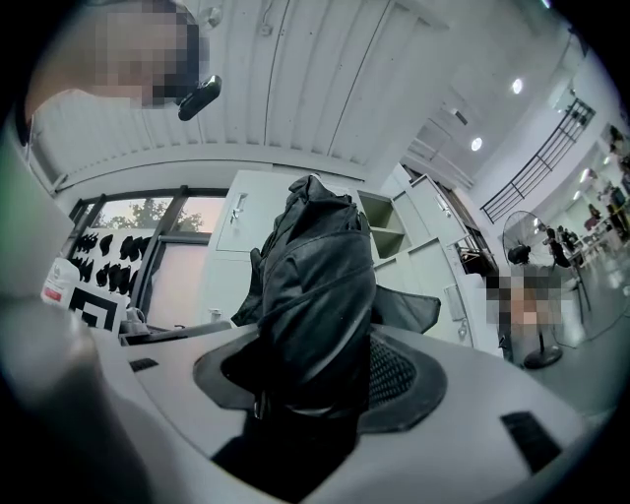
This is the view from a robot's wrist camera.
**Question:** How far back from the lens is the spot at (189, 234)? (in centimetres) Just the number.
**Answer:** 107.3

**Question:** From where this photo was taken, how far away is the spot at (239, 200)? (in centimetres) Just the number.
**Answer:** 53.2

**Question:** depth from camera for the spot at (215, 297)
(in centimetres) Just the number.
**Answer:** 34.8

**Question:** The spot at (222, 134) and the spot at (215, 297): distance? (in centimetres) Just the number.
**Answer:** 175.3

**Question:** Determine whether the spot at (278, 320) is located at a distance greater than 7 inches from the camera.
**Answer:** No

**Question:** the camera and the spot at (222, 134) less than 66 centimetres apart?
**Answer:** No

